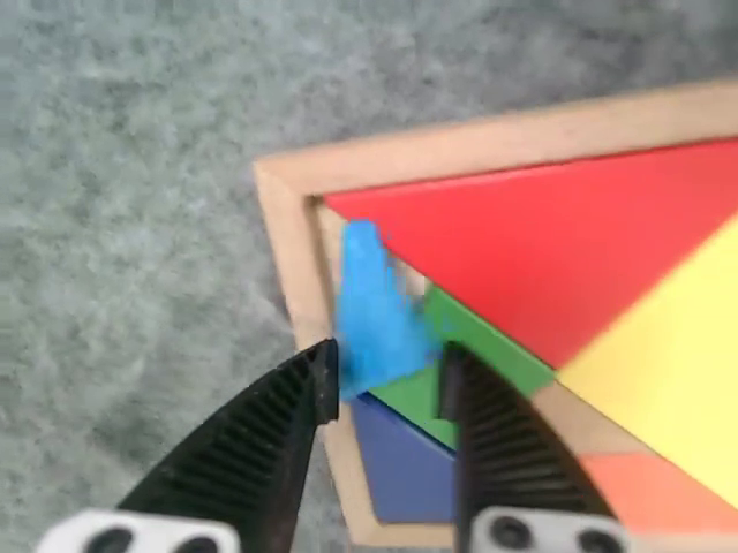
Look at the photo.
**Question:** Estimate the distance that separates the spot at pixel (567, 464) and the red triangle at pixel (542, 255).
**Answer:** 4.5 cm

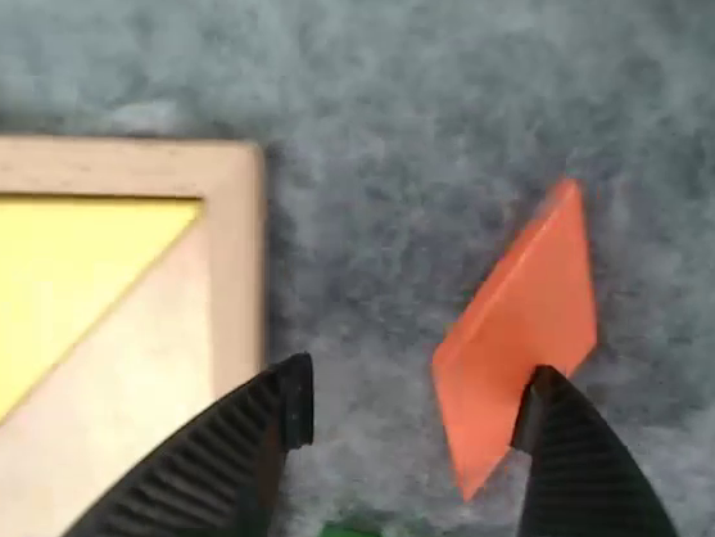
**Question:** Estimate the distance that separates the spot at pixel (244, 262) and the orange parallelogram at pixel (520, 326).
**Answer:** 5.7 cm

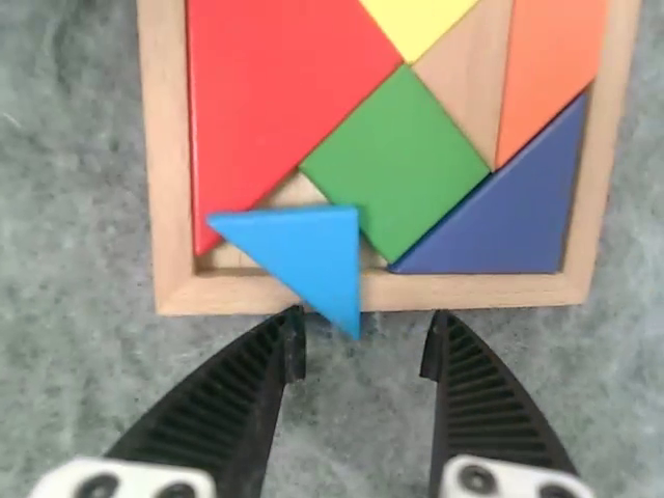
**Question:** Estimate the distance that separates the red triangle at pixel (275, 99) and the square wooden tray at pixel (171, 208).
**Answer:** 3.6 cm

